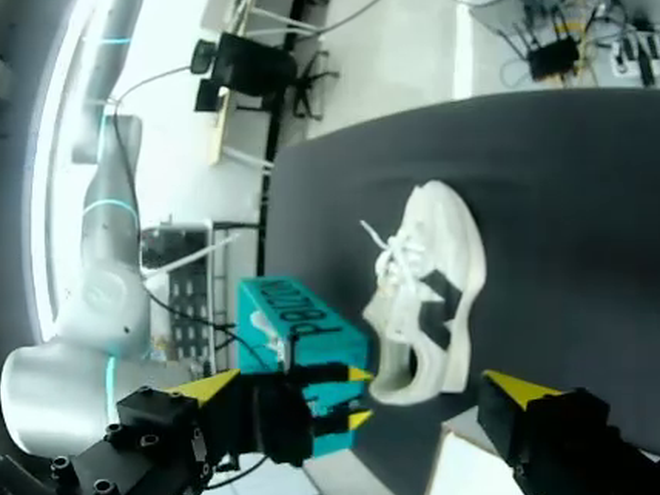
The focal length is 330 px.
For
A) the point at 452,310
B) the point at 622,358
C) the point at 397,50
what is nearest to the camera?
the point at 622,358

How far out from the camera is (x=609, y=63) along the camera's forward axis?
1.893 feet

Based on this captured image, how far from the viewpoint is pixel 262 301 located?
0.707m

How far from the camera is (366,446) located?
23.25 inches

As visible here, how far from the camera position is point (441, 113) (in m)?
0.430

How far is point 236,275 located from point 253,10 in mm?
2703

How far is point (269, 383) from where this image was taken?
0.877ft

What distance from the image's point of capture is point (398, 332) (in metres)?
0.362

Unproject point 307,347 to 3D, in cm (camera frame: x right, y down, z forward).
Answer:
(-4.0, 17.0, 53.6)

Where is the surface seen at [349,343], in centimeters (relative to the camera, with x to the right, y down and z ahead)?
(3.3, 17.2, 56.8)

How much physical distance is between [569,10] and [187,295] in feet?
10.555

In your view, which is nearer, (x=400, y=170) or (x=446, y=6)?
(x=400, y=170)

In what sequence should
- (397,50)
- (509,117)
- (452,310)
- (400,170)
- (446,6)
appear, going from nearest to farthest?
(509,117), (452,310), (400,170), (446,6), (397,50)

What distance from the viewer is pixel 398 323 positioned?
0.361 metres

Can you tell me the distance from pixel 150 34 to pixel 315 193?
10.656ft

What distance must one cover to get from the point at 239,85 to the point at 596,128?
2.317m

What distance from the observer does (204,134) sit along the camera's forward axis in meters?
2.949

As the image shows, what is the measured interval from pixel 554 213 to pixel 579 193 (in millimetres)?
37

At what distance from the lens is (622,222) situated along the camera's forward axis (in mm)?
216

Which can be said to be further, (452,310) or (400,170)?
(400,170)

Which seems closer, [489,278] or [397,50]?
[489,278]

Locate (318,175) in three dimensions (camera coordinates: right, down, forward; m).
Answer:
(-0.030, -0.176, 0.781)

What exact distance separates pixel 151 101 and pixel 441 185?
128.09 inches
